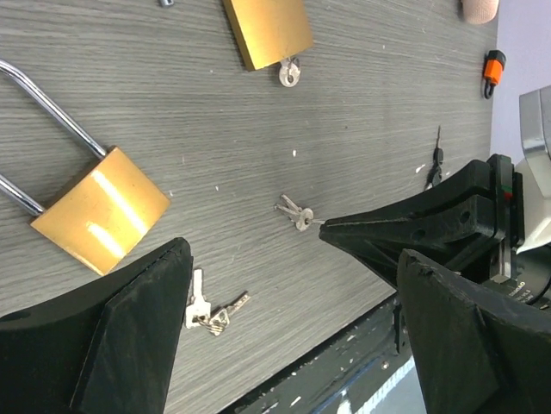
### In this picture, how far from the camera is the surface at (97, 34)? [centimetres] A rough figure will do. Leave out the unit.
20

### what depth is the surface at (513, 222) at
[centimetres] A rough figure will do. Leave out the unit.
19

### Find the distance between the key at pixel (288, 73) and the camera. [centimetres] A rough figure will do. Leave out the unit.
29

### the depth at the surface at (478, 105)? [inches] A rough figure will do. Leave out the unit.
23

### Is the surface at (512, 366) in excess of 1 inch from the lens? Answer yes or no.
yes

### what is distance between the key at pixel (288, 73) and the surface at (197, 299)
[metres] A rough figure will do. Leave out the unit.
0.18

